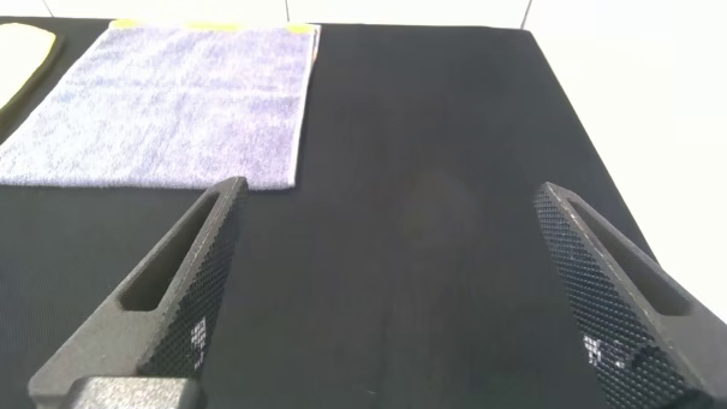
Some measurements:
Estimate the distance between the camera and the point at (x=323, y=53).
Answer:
Approx. 598 mm.
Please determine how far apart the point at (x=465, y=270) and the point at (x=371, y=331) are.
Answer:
Approx. 99 mm.
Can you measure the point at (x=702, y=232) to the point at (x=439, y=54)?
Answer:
Approx. 401 mm.
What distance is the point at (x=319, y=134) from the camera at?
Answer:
Approx. 462 mm.
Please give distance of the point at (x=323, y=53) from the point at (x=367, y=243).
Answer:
Approx. 364 mm.
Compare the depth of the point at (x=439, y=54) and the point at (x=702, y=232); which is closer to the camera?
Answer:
The point at (x=702, y=232).
